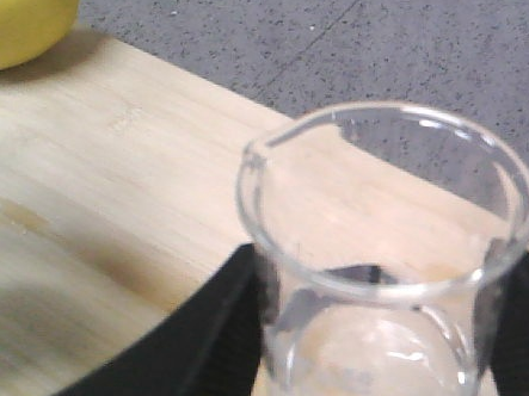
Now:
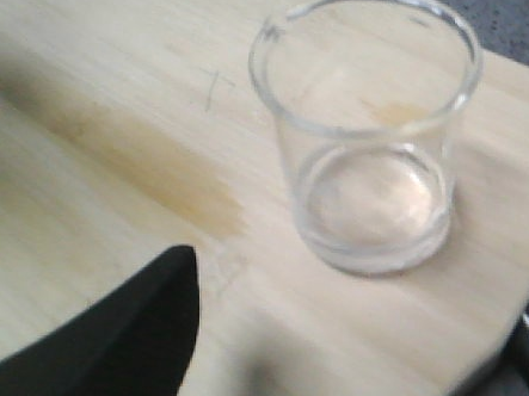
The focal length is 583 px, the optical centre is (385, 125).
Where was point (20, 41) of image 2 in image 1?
[111, 220]
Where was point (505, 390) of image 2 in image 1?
out of view
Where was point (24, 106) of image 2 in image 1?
[137, 290]
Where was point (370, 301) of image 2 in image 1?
out of view
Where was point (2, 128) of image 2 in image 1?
[125, 313]
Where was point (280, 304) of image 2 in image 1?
out of view
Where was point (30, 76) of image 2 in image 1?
[132, 258]
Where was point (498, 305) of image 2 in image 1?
out of view
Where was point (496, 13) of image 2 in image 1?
hidden
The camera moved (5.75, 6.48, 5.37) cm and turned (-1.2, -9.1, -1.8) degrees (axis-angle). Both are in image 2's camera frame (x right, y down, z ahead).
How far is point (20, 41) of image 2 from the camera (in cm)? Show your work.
In image 1: (111, 220)
Lens distortion: small
Without the rotation = (111, 220) rotated by (1.2, 9.1, 1.8) degrees = (215, 196)
Disparity in x = 215 - 20 = 195 px
Pixels from centre = 215 - 385 = -170 px
Depth = (focal length × move right - pixels from centre × move ahead) / disparity = (583 × 5.75 - (-170) × 5.37) / 195 = (3352.25 - (-912.9)) / 195 = 4265.15 / 195 = 21.9 cm
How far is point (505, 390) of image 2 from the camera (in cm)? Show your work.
In image 1: out of view, so can't triangulate
Estimated depth ≈ 14.9 cm
